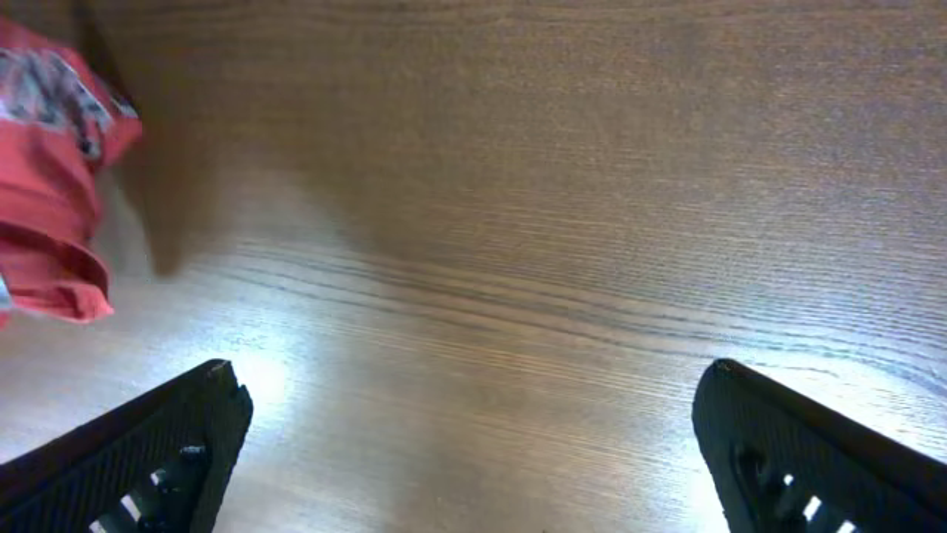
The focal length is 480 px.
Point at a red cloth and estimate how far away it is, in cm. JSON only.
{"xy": [70, 126], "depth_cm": 29.1}
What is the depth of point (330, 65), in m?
0.284
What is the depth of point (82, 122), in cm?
29.5
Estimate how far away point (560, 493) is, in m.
0.315
